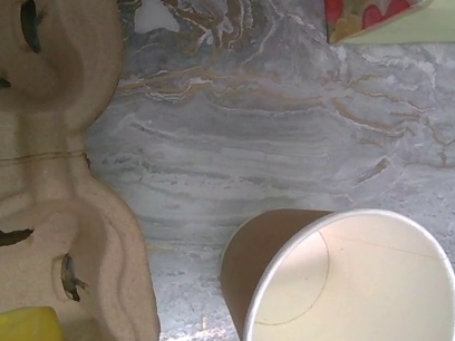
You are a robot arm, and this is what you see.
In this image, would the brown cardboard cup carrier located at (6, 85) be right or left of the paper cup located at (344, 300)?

Left.

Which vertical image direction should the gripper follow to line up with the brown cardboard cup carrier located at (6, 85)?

Up.

